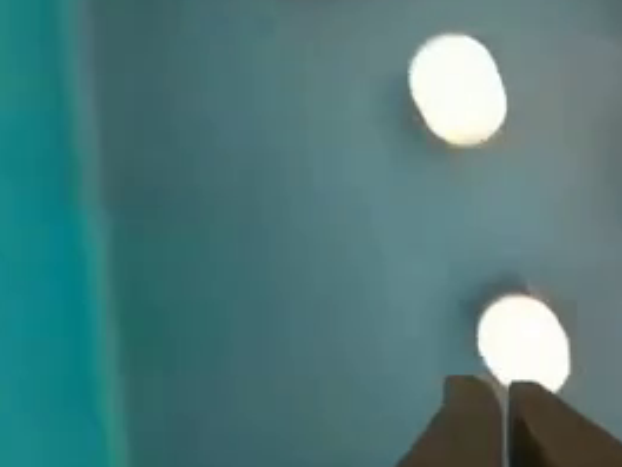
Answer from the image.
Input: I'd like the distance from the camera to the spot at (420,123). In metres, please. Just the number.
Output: 0.189
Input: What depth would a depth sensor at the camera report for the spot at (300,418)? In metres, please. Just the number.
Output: 0.198
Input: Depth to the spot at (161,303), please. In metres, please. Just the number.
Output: 0.199
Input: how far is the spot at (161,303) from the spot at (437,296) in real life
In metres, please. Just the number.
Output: 0.069
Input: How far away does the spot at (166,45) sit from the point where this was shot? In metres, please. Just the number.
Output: 0.193
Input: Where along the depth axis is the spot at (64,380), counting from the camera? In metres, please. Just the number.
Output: 0.187
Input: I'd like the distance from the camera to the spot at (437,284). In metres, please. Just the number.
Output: 0.192
